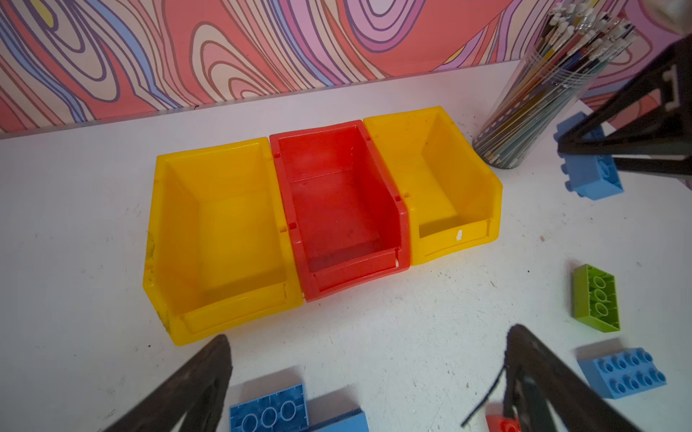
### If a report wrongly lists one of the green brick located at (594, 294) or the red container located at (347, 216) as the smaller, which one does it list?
the red container

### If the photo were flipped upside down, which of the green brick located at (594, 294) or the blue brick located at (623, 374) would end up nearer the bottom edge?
the green brick

